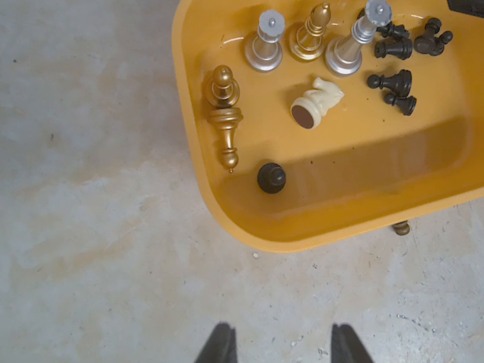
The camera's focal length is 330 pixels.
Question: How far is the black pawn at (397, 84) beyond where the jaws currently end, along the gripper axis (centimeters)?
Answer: 19.4 centimeters

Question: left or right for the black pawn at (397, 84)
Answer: right

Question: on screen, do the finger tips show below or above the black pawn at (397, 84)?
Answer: below

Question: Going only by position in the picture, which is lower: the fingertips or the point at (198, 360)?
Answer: the point at (198, 360)

